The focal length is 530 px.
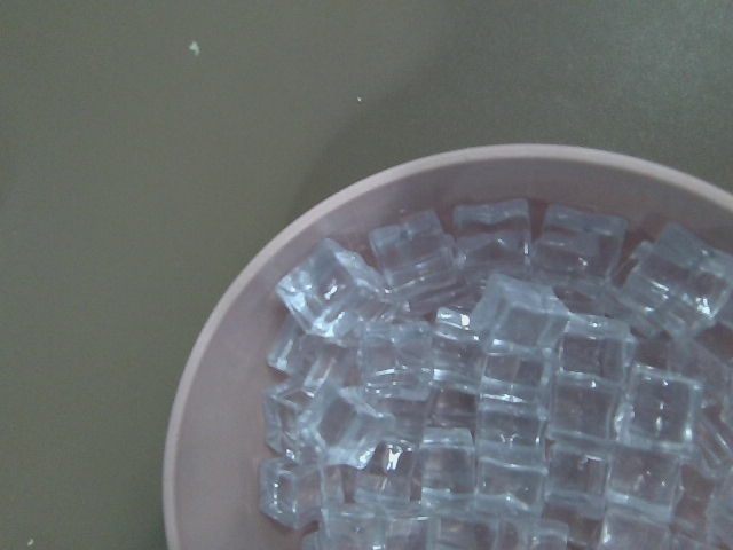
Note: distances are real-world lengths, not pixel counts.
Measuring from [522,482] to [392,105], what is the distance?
0.534 feet

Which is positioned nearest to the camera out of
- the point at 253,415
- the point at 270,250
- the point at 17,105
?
the point at 270,250

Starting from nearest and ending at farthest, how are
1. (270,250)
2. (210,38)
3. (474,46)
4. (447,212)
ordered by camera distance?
(270,250)
(447,212)
(474,46)
(210,38)

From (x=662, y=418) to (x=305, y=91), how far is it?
19.4 centimetres

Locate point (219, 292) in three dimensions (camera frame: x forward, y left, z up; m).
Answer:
(0.259, 0.073, -0.009)

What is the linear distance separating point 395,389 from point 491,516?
58mm

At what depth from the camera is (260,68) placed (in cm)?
24.6

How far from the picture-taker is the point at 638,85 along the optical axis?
21.6cm

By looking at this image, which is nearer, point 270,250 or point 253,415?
point 270,250

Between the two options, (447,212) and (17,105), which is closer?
(447,212)

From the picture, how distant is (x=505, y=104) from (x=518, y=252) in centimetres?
8.3

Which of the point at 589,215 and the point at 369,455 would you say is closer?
the point at 589,215

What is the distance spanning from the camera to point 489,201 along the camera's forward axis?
169mm

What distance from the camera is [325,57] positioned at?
0.24 metres

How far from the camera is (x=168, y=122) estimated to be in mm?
256

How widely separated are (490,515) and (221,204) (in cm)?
17.7

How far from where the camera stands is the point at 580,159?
0.421ft

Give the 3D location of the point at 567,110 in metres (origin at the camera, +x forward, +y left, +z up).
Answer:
(0.222, -0.084, 0.068)

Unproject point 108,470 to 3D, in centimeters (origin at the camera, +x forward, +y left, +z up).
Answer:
(27.4, 13.5, -10.2)

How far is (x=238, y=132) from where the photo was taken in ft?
0.82

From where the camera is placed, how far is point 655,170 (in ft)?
0.41

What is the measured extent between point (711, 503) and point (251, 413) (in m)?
0.15

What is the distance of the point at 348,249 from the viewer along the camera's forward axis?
167mm
